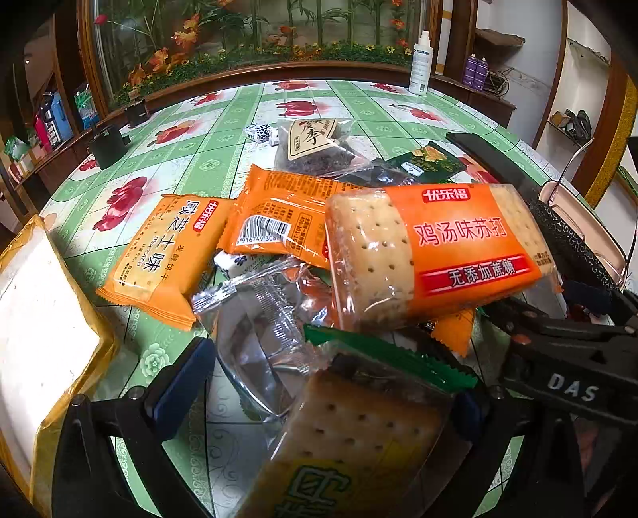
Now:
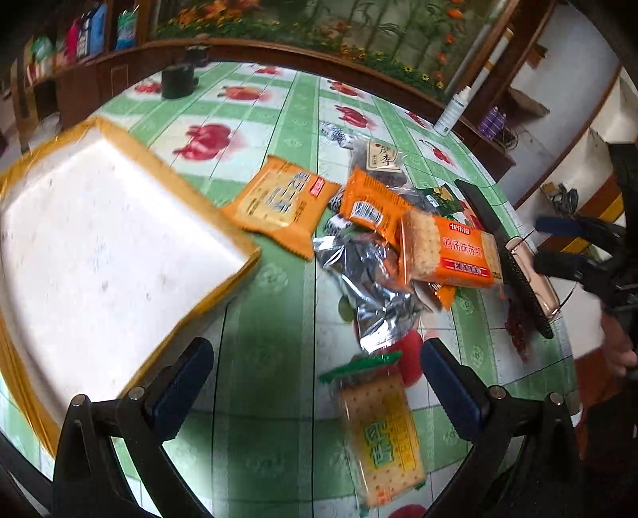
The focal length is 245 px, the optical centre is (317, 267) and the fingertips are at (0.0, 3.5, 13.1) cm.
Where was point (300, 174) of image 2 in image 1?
[188, 206]
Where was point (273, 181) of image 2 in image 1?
[153, 230]
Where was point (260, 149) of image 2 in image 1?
[170, 189]
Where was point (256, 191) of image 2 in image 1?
[132, 252]
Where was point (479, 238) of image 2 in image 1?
[491, 197]
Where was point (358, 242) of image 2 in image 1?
[246, 287]
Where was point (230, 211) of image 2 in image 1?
[110, 287]
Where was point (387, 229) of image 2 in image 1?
[304, 245]
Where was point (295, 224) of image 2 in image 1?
[164, 284]
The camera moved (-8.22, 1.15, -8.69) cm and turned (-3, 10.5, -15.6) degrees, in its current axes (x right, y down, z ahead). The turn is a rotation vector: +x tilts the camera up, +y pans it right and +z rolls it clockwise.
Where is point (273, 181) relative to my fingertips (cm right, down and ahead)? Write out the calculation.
Same point in image 1: (153, 230)
Lens distortion: too large to triangulate
Estimated depth ≈ 19.8 cm
Right of the camera ≈ -3.7 cm
Down from the camera ≈ -7.4 cm
Offset = (right, down, depth) - fingertips = (-3.7, -7.4, 19.8) - (0.0, 3.5, 13.1) = (-3.7, -10.9, 6.7) cm
Between the fingers? no
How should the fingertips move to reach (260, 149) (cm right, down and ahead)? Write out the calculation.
Same point in image 1: (170, 189)
Lens distortion: too large to triangulate
Estimated depth ≈ 25.0 cm
Right of the camera ≈ -6.4 cm
Down from the camera ≈ -13.4 cm
Offset = (right, down, depth) - fingertips = (-6.4, -13.4, 25.0) - (0.0, 3.5, 13.1) = (-6.4, -16.9, 11.9) cm
Between the fingers? no
